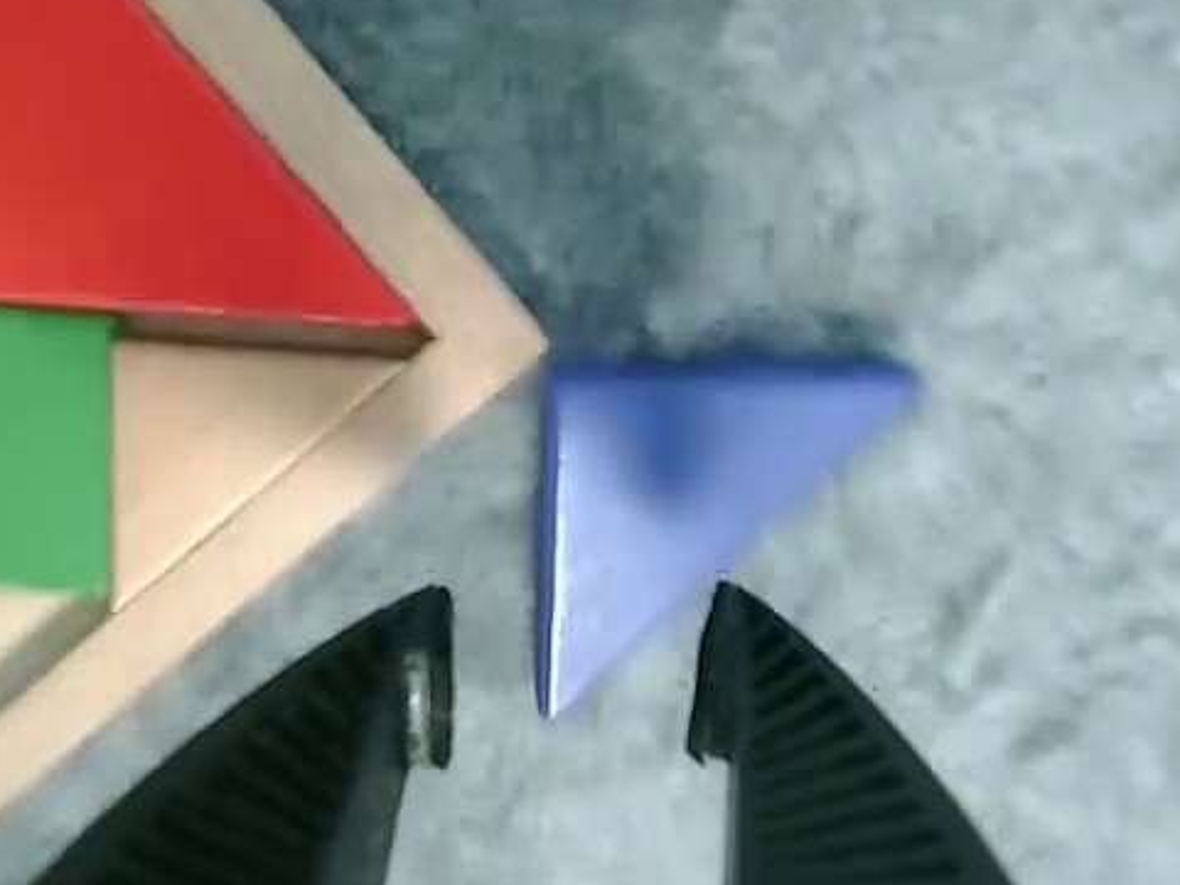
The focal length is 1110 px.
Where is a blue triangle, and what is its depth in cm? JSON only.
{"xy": [660, 478], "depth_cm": 14.3}
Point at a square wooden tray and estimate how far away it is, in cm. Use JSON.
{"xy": [478, 328], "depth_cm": 13.3}
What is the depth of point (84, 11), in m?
0.12
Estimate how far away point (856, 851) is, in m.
0.09
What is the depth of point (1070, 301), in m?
0.14
